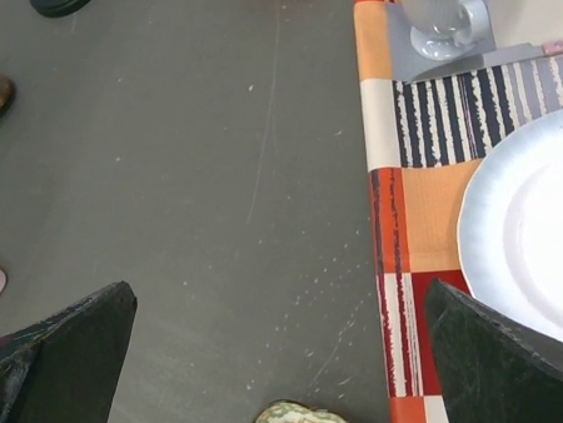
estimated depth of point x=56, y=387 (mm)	99
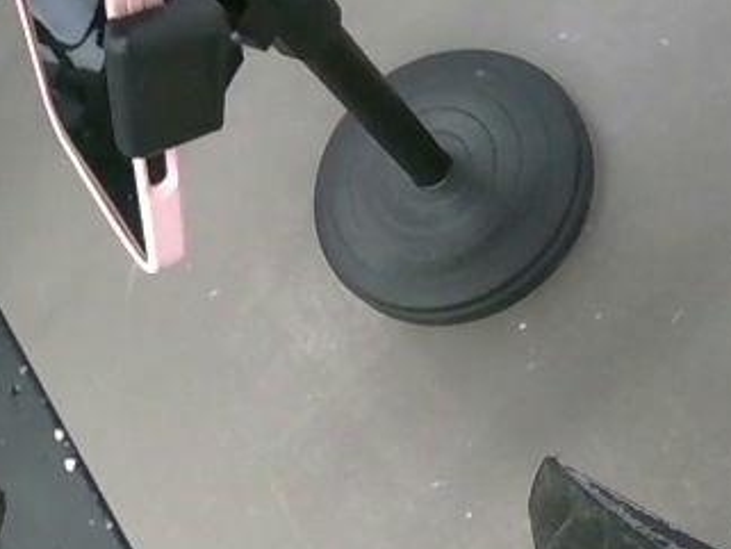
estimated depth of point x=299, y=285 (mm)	387
